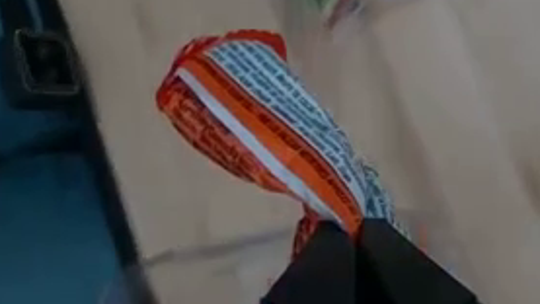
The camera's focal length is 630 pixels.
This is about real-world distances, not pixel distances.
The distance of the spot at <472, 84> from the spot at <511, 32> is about 0.033 m.
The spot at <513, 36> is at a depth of 0.325 m.
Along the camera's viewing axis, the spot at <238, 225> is 0.396 m out.
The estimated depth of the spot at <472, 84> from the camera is 0.334 m.
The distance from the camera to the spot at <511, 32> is 0.325 m.
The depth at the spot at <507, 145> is 0.327 m.
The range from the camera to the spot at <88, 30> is 0.443 m.
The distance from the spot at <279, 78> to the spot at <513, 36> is 0.244 m.
